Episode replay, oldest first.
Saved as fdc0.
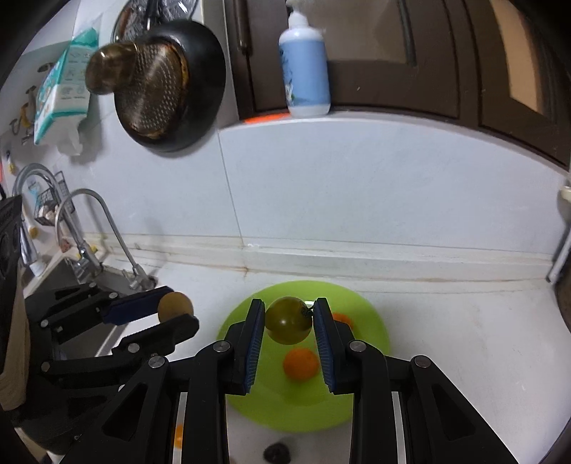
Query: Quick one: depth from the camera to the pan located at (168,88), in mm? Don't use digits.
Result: one hundred ninety-nine millimetres
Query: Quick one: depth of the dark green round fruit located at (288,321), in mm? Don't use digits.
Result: one hundred thirteen millimetres
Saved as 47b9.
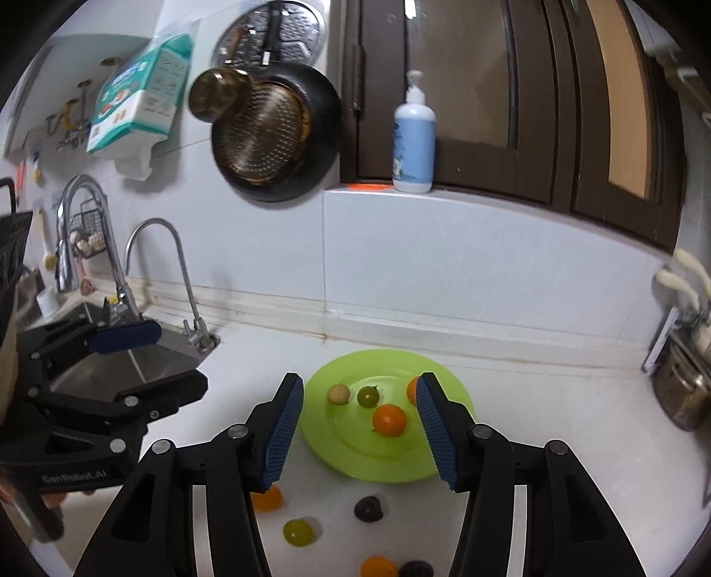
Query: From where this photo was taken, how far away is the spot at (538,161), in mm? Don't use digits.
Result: three hundred twenty-nine millimetres
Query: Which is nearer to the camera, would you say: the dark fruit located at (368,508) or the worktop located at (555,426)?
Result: the dark fruit
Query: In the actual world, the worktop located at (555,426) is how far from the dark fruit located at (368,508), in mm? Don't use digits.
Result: two hundred eighty-three millimetres
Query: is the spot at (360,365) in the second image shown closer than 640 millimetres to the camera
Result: yes
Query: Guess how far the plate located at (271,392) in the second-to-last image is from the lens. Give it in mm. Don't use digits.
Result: two hundred ten millimetres
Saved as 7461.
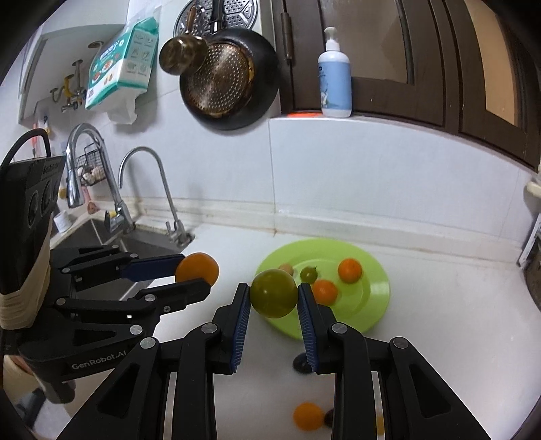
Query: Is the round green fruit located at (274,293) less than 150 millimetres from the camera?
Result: yes
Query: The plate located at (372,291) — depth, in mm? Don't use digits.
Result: two hundred ninety-one millimetres
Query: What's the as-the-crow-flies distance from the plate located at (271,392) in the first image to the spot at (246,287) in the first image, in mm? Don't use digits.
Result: one hundred ninety millimetres
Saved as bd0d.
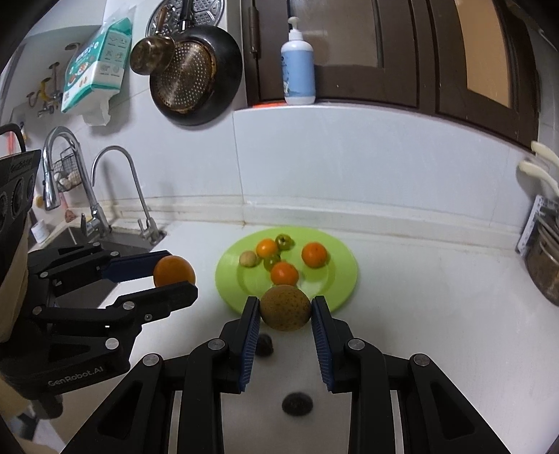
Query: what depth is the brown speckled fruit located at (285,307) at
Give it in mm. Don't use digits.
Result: one hundred two millimetres
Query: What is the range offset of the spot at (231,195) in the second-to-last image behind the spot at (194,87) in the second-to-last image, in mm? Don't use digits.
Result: one hundred seventy millimetres
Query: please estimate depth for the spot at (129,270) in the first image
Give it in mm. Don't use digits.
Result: four hundred forty-seven millimetres
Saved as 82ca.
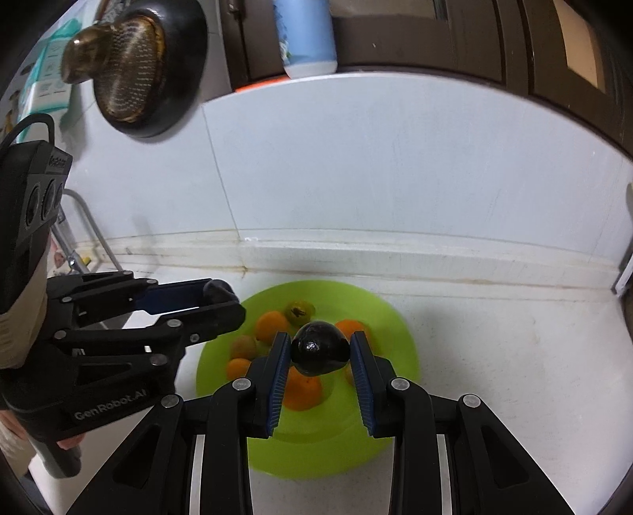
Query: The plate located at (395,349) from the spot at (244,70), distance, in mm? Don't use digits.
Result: three hundred eighty-two millimetres
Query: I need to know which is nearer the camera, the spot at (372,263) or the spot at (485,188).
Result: the spot at (485,188)
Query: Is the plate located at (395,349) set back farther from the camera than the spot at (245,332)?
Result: no
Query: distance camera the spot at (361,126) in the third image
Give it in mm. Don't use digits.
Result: three hundred eight millimetres
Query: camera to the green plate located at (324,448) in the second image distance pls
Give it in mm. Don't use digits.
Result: two hundred sixty-eight millimetres
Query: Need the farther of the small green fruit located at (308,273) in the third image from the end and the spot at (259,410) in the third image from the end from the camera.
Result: the small green fruit located at (308,273) in the third image from the end
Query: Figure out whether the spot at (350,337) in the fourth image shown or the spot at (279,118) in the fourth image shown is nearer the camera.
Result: the spot at (350,337) in the fourth image shown
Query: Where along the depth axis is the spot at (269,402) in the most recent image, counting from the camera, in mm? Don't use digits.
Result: seventy-one millimetres
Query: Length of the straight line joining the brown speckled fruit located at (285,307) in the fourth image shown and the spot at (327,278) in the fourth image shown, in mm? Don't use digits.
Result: two hundred thirty-four millimetres
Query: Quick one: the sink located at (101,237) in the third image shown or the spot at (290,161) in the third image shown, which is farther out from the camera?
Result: the sink located at (101,237) in the third image shown
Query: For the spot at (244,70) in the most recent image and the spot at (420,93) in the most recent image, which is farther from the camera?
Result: the spot at (244,70) in the most recent image
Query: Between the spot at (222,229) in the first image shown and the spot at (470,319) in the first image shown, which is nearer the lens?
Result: the spot at (470,319) in the first image shown
